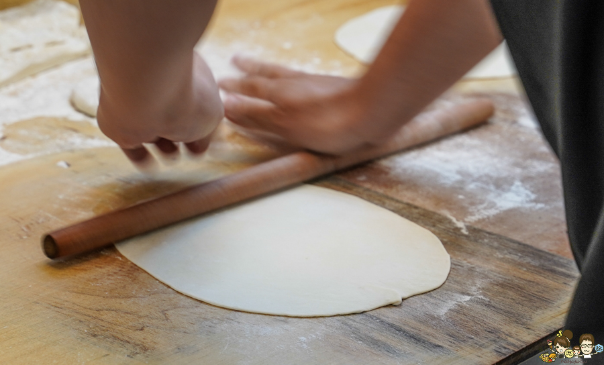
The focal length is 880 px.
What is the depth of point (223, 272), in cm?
80.3
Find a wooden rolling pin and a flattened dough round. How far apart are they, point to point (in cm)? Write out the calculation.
Wooden rolling pin: pixel (253, 182), depth ≈ 90.3 cm
Flattened dough round: pixel (296, 255), depth ≈ 82.5 cm
Offset across the image ≈ 8.1 cm
Depth offset = 90.3 − 82.5 = 7.8 cm
Straight-line distance = √(offset across the image² + depth offset²) = √(8.1² + 7.8²) = 11.2 cm
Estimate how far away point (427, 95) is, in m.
0.95
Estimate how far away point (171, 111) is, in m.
0.82
